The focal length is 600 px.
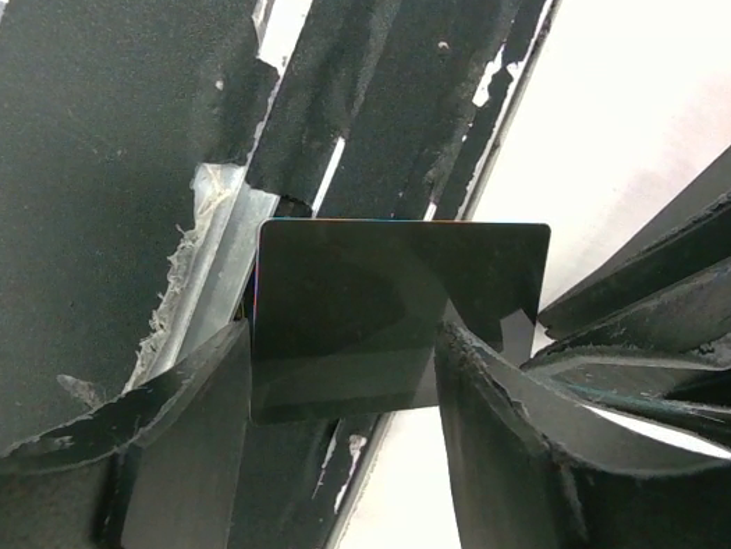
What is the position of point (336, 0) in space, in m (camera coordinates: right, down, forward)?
(-0.007, -0.061, 0.133)

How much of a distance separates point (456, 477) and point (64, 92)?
10.8cm

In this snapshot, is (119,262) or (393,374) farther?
(393,374)

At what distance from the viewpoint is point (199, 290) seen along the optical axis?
0.451ft

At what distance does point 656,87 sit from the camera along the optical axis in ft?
0.575

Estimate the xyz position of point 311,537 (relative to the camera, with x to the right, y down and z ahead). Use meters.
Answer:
(-0.016, 0.074, 0.171)

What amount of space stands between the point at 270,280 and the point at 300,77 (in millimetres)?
47

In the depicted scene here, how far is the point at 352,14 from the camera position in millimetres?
136

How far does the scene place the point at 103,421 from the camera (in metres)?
0.084

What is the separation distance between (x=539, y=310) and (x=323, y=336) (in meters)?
0.069

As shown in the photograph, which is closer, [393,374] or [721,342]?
[721,342]

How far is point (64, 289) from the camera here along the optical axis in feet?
0.412

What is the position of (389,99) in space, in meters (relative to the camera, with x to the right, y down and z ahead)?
(0.006, -0.042, 0.145)

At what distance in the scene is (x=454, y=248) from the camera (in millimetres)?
153

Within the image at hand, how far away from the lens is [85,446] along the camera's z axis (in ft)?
0.237

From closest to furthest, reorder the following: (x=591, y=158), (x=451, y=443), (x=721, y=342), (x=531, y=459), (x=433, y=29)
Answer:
(x=531, y=459) < (x=721, y=342) < (x=451, y=443) < (x=433, y=29) < (x=591, y=158)

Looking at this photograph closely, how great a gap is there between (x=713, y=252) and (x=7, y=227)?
14.8 centimetres

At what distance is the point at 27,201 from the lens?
11.9 centimetres

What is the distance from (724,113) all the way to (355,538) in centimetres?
17.1

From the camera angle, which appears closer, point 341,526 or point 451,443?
point 451,443

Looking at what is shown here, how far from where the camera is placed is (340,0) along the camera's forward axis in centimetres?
13.4

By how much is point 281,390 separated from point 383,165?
6.1 centimetres

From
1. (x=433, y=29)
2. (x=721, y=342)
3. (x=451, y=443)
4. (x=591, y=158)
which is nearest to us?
(x=721, y=342)
